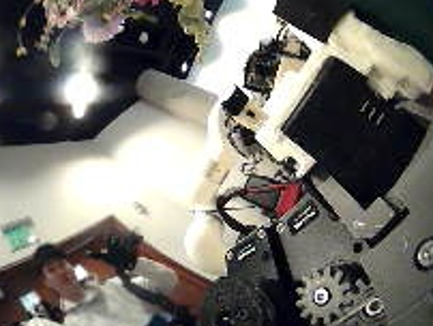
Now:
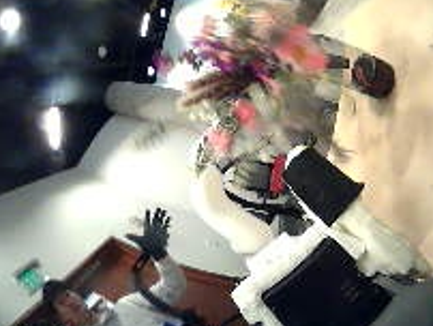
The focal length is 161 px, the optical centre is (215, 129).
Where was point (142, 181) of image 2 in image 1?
[154, 170]
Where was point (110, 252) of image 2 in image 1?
[106, 230]
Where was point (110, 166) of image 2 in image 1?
[126, 147]
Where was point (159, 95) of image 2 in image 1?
[188, 92]
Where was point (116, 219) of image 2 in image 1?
[121, 199]
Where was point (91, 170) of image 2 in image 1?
[106, 147]
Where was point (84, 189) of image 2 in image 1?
[95, 163]
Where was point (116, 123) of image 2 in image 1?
[141, 108]
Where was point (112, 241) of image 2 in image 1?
[111, 219]
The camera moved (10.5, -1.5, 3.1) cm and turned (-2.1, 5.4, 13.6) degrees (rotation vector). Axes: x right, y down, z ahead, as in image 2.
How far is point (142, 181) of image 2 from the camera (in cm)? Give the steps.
In image 1: (154, 170)
Lens distortion: too large to triangulate
Estimated depth ≈ 203.7 cm
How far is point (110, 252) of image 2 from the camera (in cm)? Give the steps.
In image 1: (106, 230)
Lens distortion: too large to triangulate
Estimated depth ≈ 113.0 cm
